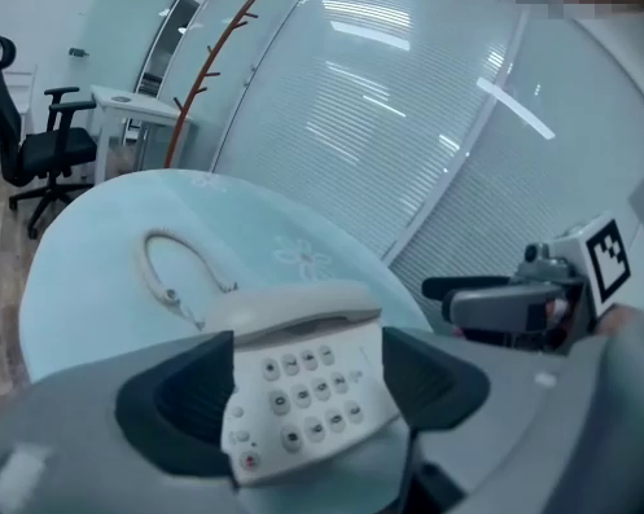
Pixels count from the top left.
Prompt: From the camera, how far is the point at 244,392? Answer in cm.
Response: 13.6 centimeters

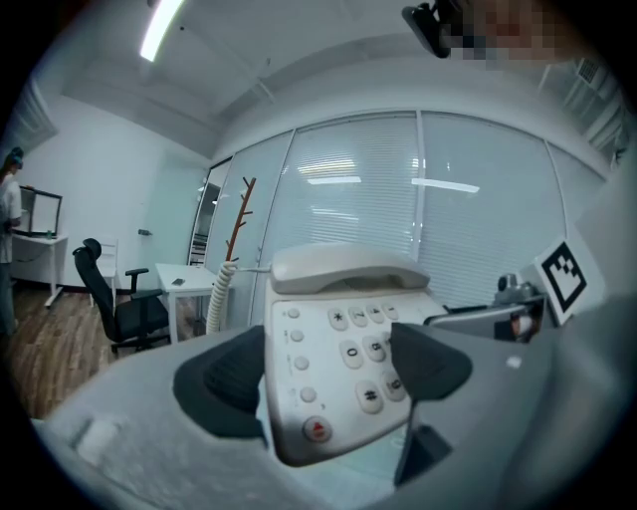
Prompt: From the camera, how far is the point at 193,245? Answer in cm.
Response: 235.1 centimeters

